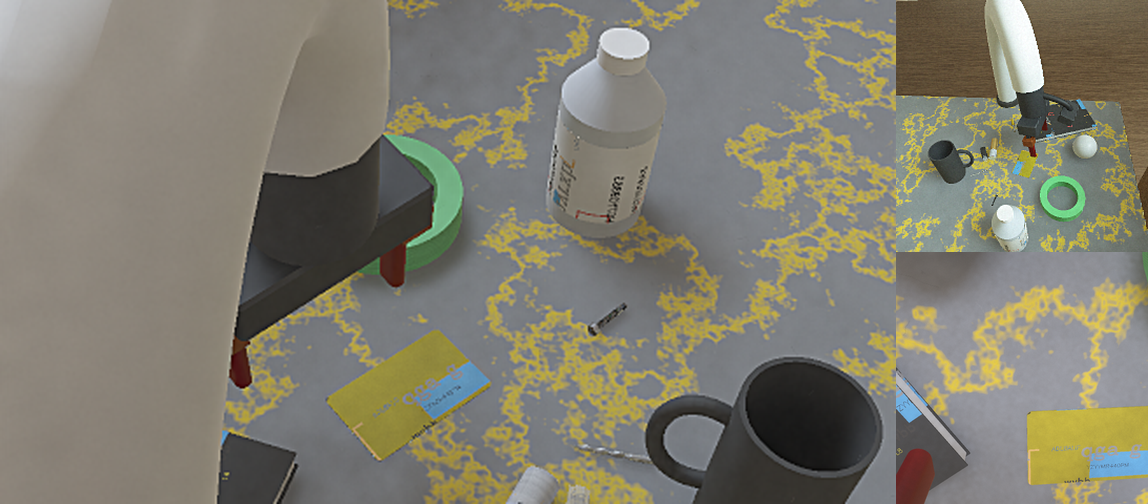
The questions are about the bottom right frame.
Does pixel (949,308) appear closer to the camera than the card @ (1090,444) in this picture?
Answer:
yes
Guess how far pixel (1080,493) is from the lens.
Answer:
roughly 19.7 cm
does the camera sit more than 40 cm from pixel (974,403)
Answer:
no
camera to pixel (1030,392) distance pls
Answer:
roughly 17.3 cm
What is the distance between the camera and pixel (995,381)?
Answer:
roughly 17.0 cm
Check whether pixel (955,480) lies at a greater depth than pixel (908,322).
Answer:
yes
